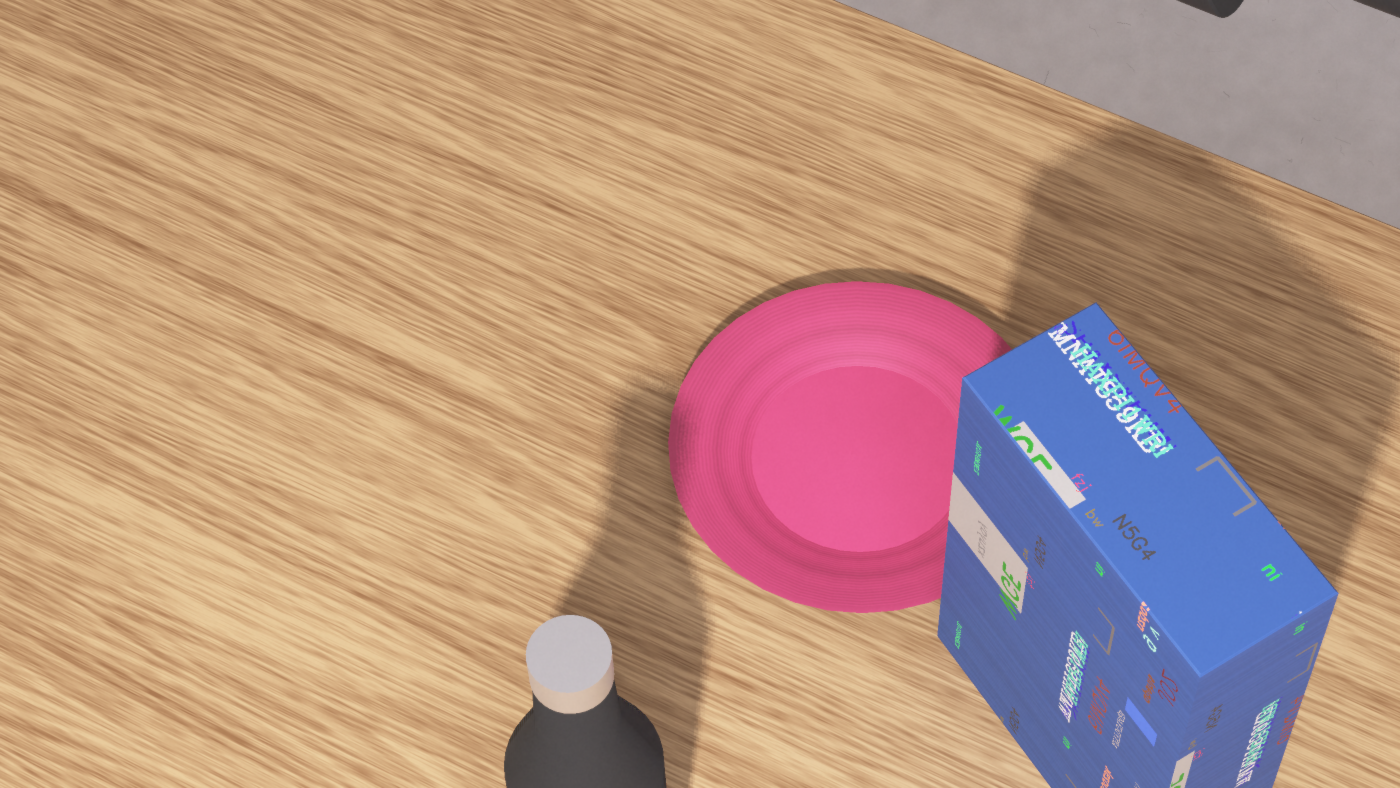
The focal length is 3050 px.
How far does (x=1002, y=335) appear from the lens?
1393 mm

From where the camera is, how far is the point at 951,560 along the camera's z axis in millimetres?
1247

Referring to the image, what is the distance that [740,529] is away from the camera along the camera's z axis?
1.331 m

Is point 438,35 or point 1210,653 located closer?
point 1210,653

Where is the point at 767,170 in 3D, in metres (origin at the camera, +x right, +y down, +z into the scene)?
(0.032, -0.106, 1.443)

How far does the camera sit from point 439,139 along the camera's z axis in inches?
57.36

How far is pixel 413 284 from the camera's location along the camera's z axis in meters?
1.415

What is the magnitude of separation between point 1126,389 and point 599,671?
0.743 feet

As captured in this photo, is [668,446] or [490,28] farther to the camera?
[490,28]

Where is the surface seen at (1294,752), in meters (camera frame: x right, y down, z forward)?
(0.250, 0.151, 1.284)

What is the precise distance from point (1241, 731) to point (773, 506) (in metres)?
0.276

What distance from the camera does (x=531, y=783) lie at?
111.6 centimetres

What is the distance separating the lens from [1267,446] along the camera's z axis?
1.360 meters

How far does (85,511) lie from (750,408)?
300 mm

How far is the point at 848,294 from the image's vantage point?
4.550 feet

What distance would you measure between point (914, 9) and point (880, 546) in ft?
3.327

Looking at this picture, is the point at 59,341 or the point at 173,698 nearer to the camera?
the point at 173,698
